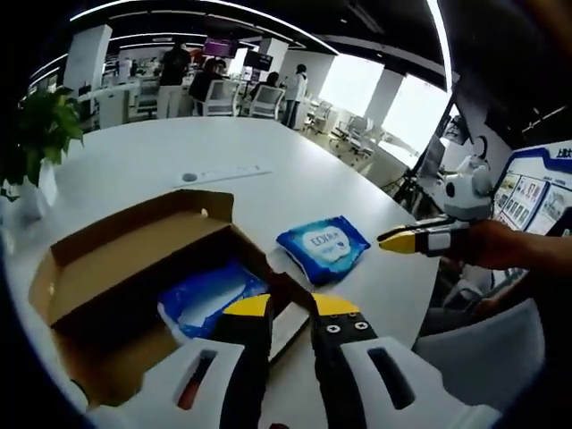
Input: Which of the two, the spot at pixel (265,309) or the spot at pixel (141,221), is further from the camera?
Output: The spot at pixel (141,221).
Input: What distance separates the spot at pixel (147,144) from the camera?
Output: 47.5 cm.
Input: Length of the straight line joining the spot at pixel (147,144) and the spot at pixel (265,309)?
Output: 68.6 cm.
